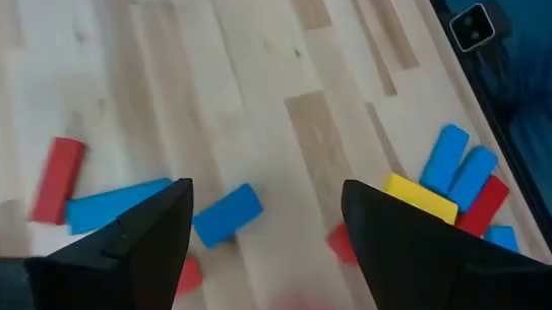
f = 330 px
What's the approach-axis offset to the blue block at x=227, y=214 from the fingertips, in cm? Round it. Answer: roughly 15 cm
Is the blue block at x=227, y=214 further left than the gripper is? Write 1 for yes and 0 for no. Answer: 1
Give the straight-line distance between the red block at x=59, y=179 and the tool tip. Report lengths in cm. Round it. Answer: roughly 24 cm
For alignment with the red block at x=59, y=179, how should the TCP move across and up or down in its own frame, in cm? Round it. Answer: left: 17 cm / down: 8 cm
